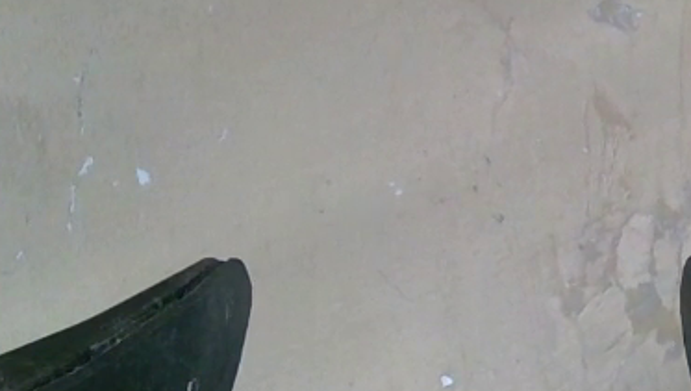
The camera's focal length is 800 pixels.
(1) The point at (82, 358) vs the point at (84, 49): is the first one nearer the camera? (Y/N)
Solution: Y.
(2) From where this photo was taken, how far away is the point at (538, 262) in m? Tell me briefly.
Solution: It's about 0.40 m away.
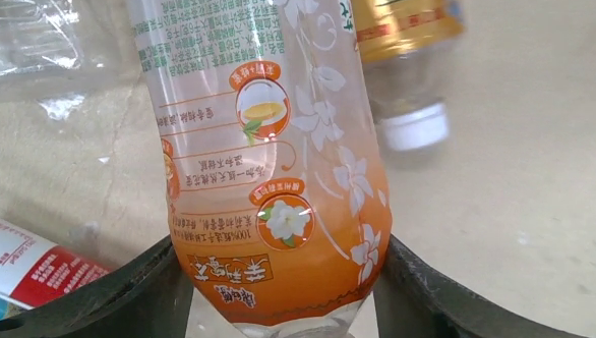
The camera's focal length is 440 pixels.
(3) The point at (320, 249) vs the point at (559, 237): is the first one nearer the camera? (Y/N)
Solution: Y.
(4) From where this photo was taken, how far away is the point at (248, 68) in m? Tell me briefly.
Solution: It's about 0.10 m away.
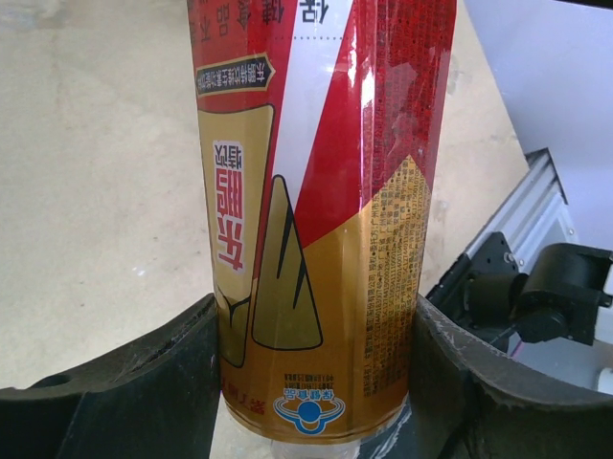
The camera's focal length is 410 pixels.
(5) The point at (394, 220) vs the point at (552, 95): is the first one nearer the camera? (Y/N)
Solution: Y.
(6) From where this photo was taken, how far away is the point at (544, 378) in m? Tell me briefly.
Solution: It's about 0.07 m away.
